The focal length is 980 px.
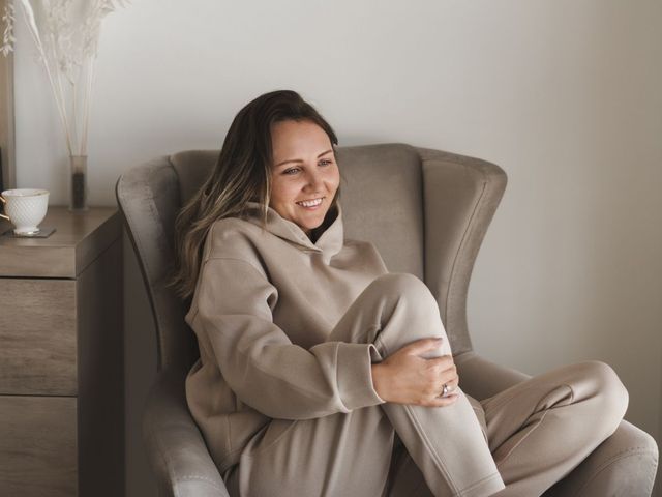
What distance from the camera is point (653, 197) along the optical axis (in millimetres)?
2389

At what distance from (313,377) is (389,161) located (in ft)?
2.38

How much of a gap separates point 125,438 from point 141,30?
0.99 metres

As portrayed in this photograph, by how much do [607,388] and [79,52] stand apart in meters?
1.34

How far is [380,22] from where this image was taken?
2275 mm

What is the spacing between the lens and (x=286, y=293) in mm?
1764

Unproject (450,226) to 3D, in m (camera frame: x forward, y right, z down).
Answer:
(2.05, 0.25, -0.05)

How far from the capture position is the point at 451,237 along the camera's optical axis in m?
2.05

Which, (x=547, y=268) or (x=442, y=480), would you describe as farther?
(x=547, y=268)

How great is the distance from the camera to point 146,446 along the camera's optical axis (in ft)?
5.17

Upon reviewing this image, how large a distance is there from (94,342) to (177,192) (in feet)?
1.15

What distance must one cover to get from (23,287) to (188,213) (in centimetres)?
34

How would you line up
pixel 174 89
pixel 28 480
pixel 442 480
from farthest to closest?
1. pixel 174 89
2. pixel 28 480
3. pixel 442 480

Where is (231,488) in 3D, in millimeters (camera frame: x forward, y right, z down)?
(1594, -162, 388)

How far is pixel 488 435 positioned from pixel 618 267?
90cm

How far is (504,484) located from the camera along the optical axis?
1.59 meters

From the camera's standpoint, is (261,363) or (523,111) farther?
(523,111)

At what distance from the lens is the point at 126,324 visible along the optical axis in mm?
2391

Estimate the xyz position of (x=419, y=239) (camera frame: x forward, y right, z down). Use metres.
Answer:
(2.10, 0.19, -0.02)

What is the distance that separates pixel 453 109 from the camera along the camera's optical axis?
232cm

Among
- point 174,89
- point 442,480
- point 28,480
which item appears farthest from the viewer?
point 174,89

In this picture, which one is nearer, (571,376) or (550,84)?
(571,376)

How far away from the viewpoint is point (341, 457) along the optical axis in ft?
5.09
